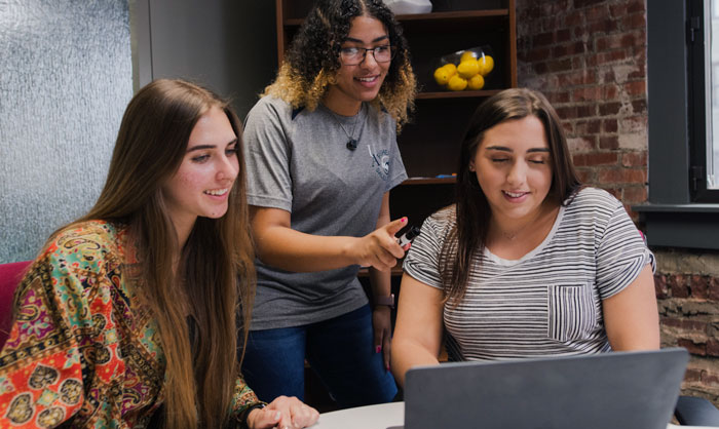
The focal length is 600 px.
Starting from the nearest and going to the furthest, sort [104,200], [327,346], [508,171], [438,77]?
[104,200], [508,171], [327,346], [438,77]

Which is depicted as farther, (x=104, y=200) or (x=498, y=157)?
(x=498, y=157)

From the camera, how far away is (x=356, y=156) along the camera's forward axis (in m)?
1.65

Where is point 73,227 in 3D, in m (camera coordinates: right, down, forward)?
(-0.50, 0.02, 1.06)

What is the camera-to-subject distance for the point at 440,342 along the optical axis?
4.66ft

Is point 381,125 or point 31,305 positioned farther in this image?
point 381,125

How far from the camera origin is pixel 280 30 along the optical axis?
101 inches

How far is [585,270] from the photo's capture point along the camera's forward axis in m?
1.31

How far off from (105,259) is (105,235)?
0.20ft

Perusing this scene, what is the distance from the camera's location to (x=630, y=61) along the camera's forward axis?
8.90 ft

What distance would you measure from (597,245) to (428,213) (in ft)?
5.32

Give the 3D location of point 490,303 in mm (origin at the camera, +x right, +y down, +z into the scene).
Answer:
(292, 198, 1344)

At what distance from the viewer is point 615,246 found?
130 cm

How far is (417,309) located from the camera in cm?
141

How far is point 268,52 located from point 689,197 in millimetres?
2113

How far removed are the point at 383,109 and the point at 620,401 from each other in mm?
1211

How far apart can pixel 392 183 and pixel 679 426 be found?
1.01 meters

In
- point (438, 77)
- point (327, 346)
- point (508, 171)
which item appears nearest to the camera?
point (508, 171)

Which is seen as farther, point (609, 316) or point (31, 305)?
point (609, 316)

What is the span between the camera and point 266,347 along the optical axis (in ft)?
5.01

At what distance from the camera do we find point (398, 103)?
178cm

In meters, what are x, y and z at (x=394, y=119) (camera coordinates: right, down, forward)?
(0.11, -0.29, 1.83)

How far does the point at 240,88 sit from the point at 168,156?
5.87 feet
